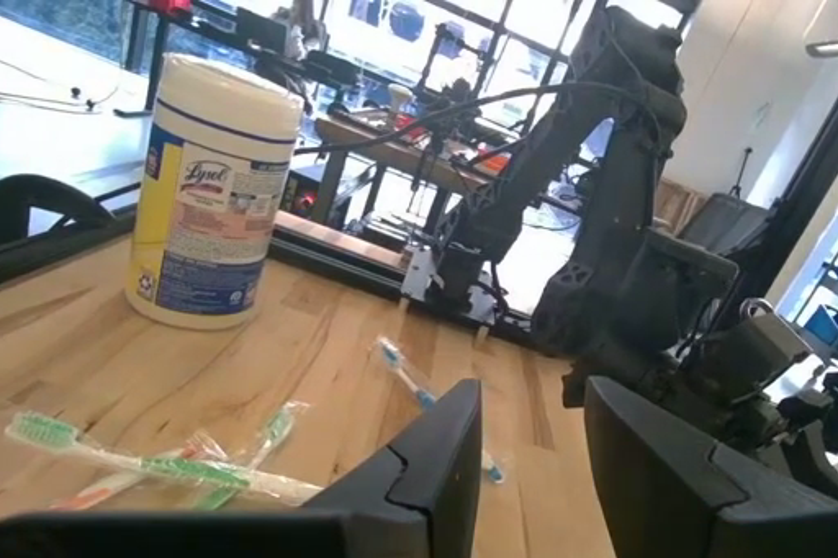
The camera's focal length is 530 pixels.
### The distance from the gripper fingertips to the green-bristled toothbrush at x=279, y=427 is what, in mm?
335

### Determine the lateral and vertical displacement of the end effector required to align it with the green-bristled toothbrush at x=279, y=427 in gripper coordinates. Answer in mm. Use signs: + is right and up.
-168, -167

